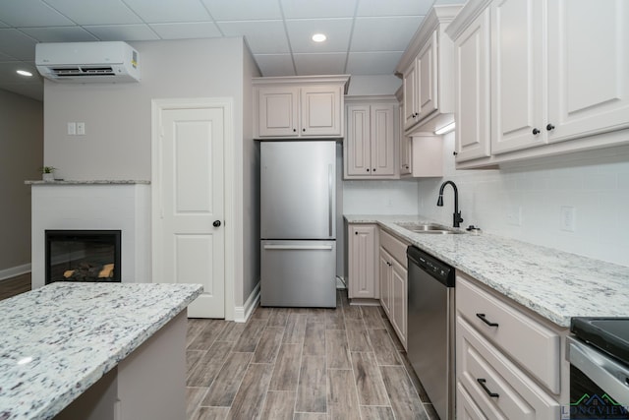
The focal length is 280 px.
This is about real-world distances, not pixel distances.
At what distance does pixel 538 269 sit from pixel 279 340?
6.28 ft

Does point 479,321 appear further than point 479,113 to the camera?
No

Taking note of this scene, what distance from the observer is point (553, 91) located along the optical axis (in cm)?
115

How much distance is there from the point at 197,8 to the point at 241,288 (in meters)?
2.43

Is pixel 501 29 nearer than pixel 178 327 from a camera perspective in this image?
No

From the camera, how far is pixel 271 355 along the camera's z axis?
7.07 feet

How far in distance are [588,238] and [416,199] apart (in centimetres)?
231

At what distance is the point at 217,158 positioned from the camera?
8.99ft

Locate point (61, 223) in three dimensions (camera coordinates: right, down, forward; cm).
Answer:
(-243, 13, 271)

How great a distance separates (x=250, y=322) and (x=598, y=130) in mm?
2744

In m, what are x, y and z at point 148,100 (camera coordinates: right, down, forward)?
(-1.63, -1.07, 2.78)

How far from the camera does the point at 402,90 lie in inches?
119

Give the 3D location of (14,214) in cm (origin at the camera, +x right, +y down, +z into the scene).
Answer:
(-448, 7, 422)

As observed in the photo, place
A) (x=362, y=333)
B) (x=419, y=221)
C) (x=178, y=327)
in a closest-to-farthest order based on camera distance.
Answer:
(x=178, y=327) < (x=362, y=333) < (x=419, y=221)

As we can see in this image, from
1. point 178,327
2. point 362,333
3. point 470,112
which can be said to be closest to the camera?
point 178,327

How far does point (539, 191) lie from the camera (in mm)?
1634

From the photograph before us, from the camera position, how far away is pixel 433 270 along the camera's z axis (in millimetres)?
1488

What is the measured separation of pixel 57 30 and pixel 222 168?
190cm

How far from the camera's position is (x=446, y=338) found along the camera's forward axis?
1.37m

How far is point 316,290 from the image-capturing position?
3.02 meters

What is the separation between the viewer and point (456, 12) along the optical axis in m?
1.93

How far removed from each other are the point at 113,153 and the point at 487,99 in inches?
127

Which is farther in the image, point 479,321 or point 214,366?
point 214,366
